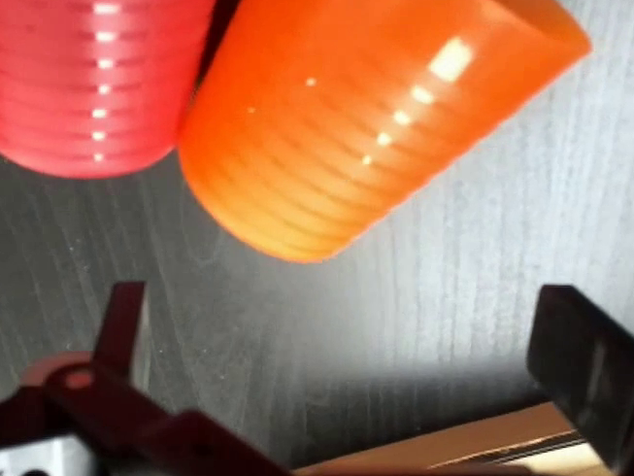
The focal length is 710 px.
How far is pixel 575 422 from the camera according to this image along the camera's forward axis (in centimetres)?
15.2

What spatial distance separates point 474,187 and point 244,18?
10.4 centimetres

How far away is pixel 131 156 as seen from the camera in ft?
0.599

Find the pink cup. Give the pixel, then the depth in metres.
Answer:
(86, 29), 0.153 metres

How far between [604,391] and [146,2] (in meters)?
0.122

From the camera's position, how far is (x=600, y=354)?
143 mm

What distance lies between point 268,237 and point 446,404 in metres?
0.133

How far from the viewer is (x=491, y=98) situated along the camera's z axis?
0.155m

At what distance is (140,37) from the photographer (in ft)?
0.524

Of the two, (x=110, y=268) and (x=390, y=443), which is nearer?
(x=110, y=268)

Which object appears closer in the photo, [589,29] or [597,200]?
[589,29]

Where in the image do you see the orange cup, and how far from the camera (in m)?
(353, 87), 0.153 m

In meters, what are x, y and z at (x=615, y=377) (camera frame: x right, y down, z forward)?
(0.053, 0.025, 0.139)

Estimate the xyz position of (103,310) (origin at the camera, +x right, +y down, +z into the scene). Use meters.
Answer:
(-0.082, 0.028, 0.265)

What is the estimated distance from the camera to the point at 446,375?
275 millimetres

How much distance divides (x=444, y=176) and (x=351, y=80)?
0.306 ft

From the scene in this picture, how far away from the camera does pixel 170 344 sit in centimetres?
27.2

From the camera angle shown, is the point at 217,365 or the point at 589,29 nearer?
the point at 589,29

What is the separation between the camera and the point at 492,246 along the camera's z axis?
0.250m
